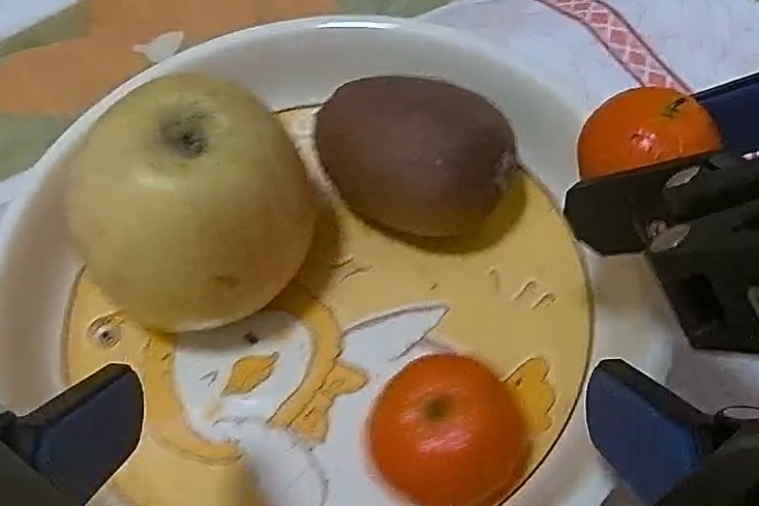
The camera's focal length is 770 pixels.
The answer for where the mandarin at (446, 430) is vertically in the image relative to the yellow apple at (191, 204) is down.
camera-frame move from the cream plate at (21, 265) to the brown kiwi at (418, 153): 12 centimetres to the right, 3 centimetres up and 0 centimetres back
To place the brown kiwi at (418, 153) at the yellow apple at (191, 204), the robot would have to move it horizontally to the left in the image.
In this photo, the way the mandarin at (446, 430) must go, left or right, to reach the cream plate at (21, 265) is left.
